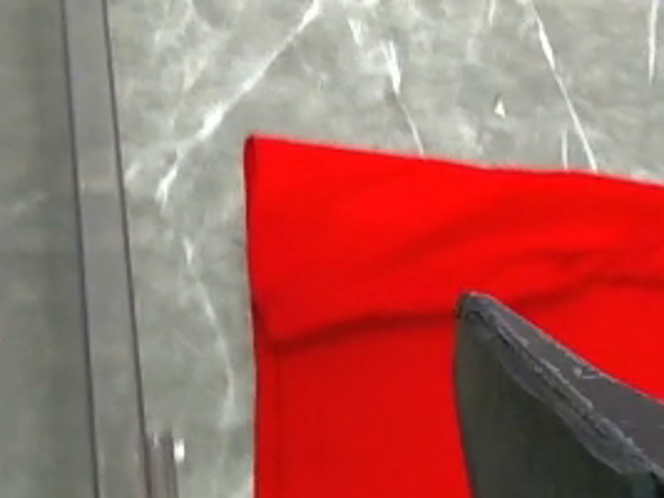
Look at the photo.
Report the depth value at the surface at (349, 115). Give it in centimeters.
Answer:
48.5 centimeters
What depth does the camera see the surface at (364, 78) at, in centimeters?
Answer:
49.8 centimeters
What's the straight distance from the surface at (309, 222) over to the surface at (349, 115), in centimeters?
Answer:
7.1 centimeters
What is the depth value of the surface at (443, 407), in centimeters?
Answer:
43.3 centimeters
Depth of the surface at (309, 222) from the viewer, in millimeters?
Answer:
443 millimeters
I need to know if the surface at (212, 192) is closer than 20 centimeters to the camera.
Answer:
no
